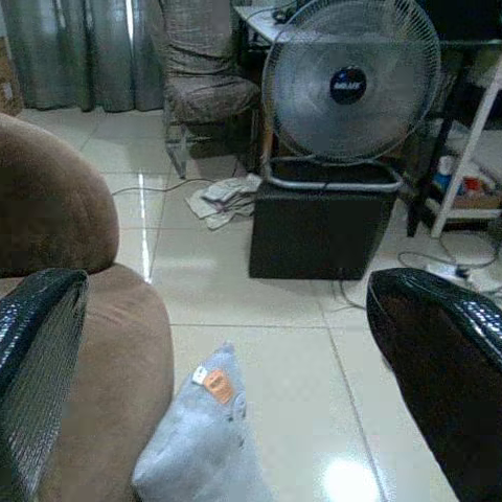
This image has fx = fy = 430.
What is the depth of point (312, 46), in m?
1.130
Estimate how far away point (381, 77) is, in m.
1.114
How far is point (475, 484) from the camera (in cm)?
7.2
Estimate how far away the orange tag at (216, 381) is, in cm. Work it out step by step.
Real size ≈ 4.8 cm
Edges: (208, 373), (230, 397)
Size in pixels = √((230 − 208)² + (397 − 373)²) = 33 px
Distance from the camera = focal length × real size / size in pixels = 430 × 4.8 / 33 = 62.5 cm
